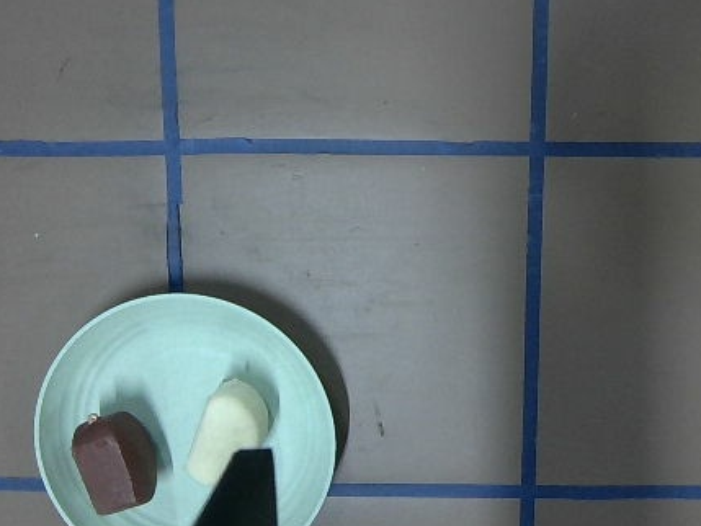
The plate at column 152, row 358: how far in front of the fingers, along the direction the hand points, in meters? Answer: 0.344 m.
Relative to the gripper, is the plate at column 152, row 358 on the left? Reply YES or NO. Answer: YES.
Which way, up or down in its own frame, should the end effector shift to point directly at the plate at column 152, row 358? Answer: Down.
